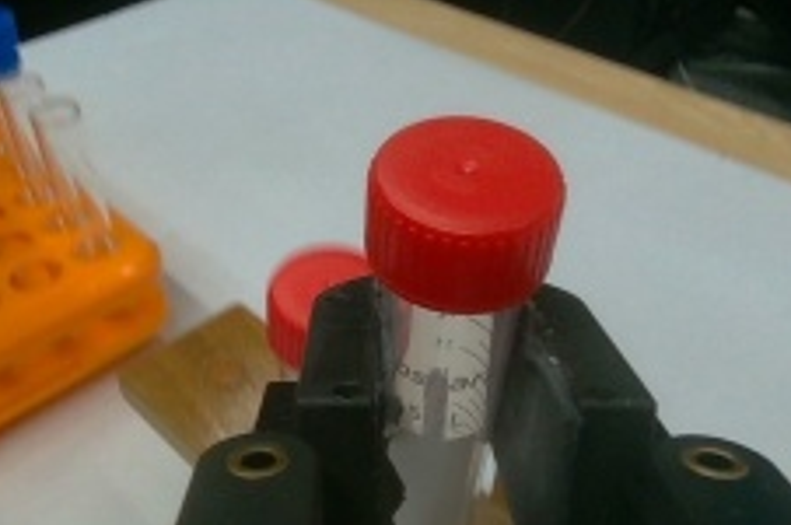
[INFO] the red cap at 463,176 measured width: 1.7 centimeters.
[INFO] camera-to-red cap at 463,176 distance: 6.8 centimeters.
